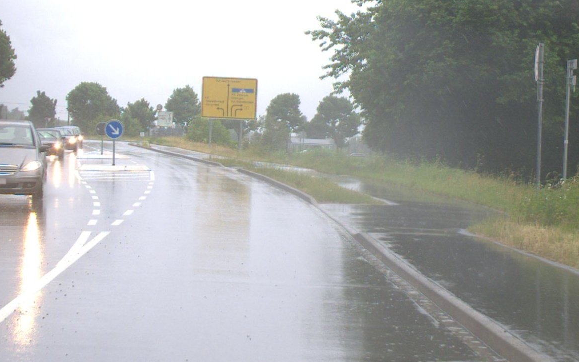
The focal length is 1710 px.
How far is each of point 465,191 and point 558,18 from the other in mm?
21343

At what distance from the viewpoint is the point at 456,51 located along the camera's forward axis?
210 ft

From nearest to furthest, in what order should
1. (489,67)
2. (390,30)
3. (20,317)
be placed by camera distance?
(20,317) → (489,67) → (390,30)

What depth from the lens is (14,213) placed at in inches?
1342

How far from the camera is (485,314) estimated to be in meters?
14.2

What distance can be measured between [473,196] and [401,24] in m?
23.4

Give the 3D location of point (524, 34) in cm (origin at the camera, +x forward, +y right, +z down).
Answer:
(6377, 877, -544)

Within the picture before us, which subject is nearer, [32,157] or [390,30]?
[32,157]

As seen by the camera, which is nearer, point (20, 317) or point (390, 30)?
point (20, 317)

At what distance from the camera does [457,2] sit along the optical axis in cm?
6577

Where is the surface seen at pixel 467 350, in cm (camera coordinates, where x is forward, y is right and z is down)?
(1257, 130, 124)

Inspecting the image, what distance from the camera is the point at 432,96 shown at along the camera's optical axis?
74701 millimetres

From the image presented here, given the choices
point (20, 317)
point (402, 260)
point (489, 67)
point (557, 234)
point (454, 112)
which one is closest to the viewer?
point (20, 317)

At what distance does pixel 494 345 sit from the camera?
13239 millimetres

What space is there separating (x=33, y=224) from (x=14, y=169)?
45.8 inches

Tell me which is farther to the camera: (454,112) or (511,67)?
(454,112)

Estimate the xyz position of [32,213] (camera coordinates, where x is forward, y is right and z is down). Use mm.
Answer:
(34213, -5143, 645)

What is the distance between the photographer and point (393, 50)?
220 feet

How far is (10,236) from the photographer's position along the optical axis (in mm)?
34112

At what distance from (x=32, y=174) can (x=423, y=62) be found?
32863 millimetres

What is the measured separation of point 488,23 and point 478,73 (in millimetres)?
1935

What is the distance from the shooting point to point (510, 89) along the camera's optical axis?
68.1m

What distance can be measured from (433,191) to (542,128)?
20488mm
